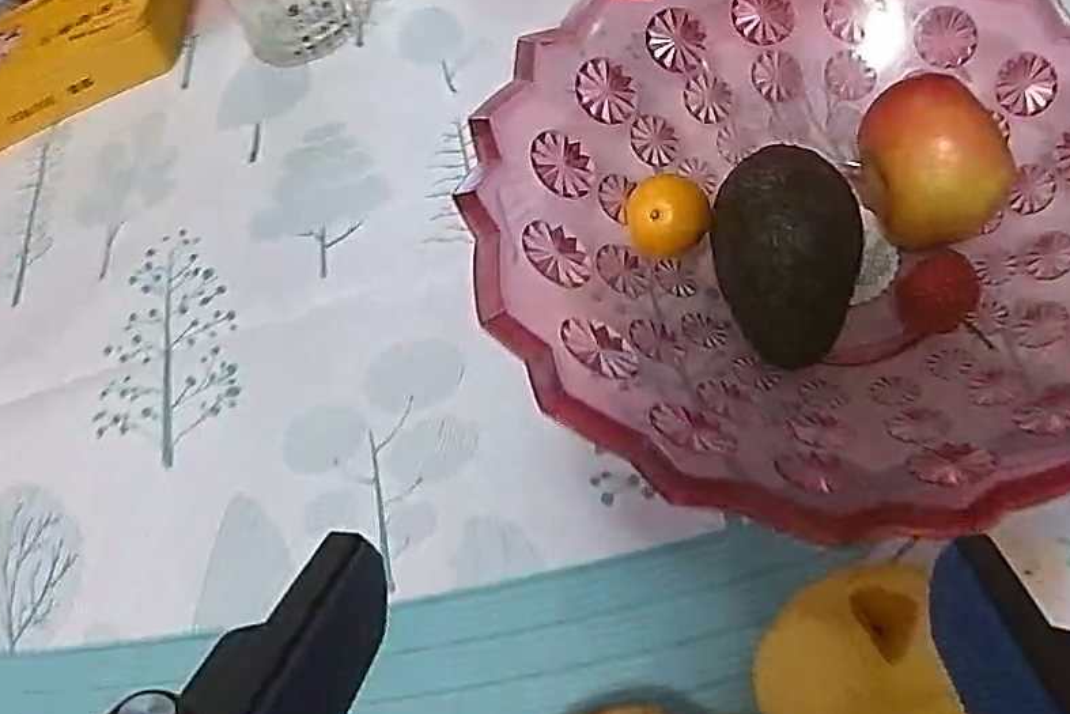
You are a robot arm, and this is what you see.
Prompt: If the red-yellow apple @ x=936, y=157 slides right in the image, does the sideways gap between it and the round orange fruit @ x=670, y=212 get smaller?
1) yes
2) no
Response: 2

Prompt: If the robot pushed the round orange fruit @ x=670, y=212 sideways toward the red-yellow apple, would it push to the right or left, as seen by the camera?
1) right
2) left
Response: 1

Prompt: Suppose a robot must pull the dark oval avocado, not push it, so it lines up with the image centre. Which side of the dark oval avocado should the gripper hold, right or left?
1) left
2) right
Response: 1

